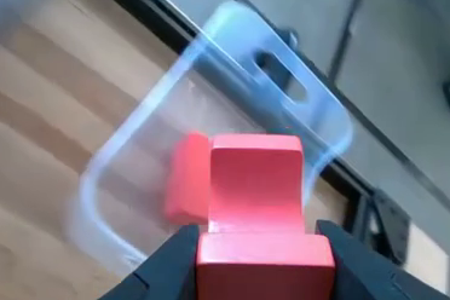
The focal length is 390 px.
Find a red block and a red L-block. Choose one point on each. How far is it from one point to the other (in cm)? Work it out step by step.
Red block: pixel (190, 160), depth ≈ 27.8 cm
Red L-block: pixel (265, 263), depth ≈ 8.3 cm
Gap across the image ≈ 4.0 cm
Depth gap = 27.8 − 8.3 = 19.5 cm
Distance = √(gap across the image² + depth gap²) = √(4.0² + 19.5²) = 19.9 cm
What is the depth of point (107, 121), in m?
0.289
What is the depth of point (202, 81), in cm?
34.8
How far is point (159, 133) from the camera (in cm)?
31.0
